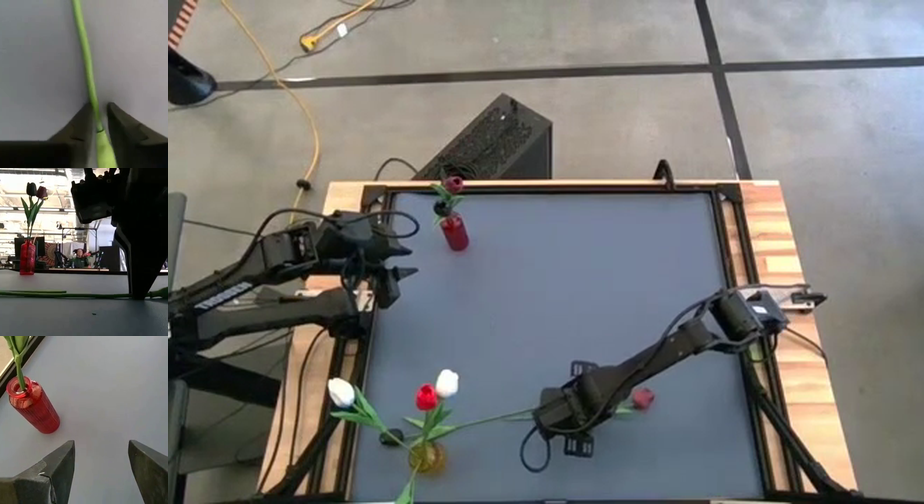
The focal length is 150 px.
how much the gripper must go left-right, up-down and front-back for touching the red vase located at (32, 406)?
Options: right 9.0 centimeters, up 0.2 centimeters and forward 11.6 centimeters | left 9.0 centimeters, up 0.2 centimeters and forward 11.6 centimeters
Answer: left 9.0 centimeters, up 0.2 centimeters and forward 11.6 centimeters
